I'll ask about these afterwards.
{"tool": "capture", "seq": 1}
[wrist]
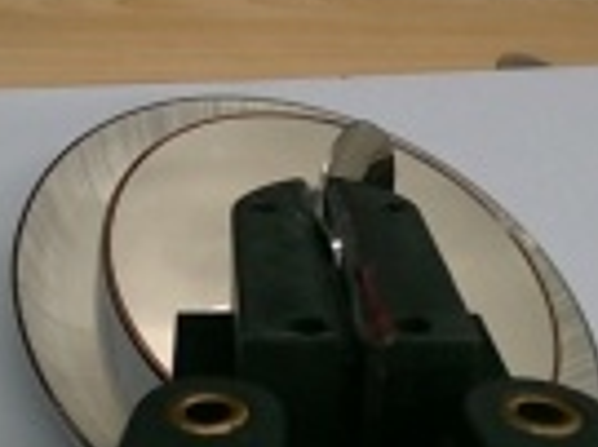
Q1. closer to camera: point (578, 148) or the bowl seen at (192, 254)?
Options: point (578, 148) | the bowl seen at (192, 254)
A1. the bowl seen at (192, 254)

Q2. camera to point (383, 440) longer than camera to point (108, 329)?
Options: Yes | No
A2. No

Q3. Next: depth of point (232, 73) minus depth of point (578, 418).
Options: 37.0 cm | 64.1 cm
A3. 37.0 cm

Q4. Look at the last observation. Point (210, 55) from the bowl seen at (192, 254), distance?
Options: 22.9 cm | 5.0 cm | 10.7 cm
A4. 22.9 cm

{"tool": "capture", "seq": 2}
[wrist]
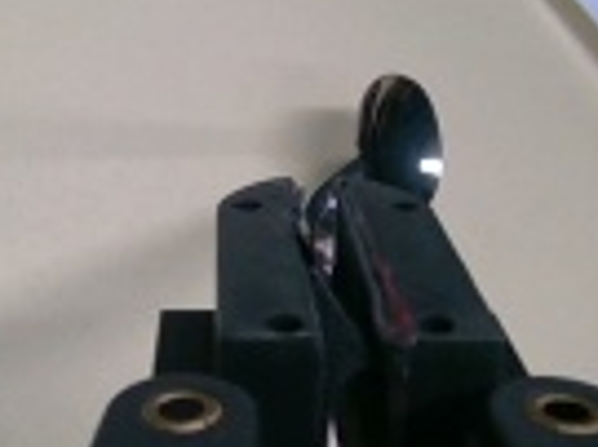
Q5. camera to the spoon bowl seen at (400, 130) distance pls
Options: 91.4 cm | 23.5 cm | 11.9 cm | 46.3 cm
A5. 23.5 cm

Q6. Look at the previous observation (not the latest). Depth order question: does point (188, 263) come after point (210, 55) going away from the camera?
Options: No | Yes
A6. No

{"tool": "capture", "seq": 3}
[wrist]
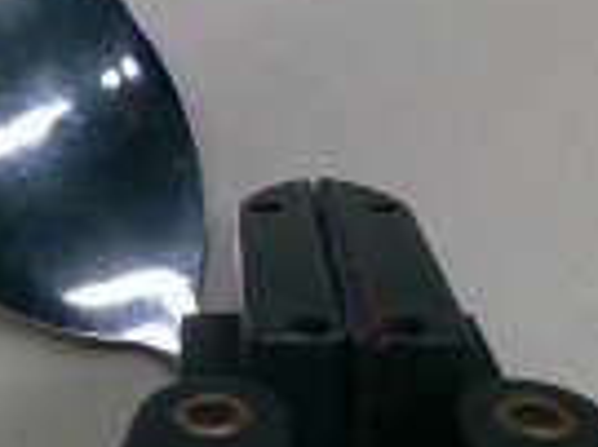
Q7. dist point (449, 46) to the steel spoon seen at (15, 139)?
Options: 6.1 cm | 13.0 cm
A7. 6.1 cm

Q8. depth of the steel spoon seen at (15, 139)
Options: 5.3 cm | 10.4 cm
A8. 10.4 cm

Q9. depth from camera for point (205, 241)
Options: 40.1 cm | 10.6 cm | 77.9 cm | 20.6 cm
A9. 10.6 cm

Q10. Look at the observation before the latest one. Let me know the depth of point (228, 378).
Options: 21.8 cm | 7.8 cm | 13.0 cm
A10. 7.8 cm

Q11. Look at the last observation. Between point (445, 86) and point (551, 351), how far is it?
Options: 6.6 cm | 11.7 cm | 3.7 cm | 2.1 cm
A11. 3.7 cm

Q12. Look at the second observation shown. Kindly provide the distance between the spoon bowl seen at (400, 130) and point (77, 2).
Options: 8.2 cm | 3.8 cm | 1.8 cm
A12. 8.2 cm

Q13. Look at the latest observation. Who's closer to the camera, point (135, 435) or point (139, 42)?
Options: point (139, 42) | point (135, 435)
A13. point (135, 435)

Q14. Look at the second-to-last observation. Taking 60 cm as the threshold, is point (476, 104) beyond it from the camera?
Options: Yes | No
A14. No

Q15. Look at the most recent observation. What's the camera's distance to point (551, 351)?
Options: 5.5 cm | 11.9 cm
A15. 11.9 cm

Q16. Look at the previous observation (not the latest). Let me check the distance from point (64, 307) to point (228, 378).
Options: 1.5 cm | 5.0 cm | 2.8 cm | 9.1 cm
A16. 9.1 cm

